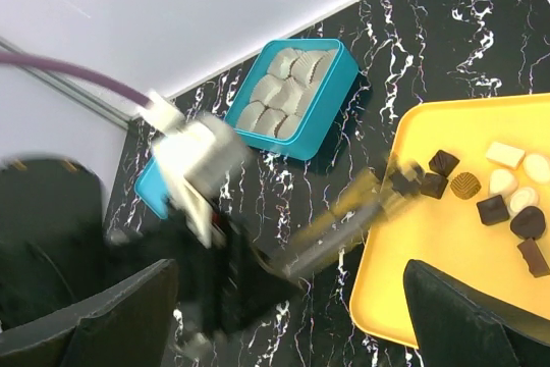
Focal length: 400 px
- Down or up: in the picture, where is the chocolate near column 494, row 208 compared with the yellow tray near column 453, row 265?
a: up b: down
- a
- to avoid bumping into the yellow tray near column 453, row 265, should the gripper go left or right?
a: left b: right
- a
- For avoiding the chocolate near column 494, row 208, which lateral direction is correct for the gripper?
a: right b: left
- b
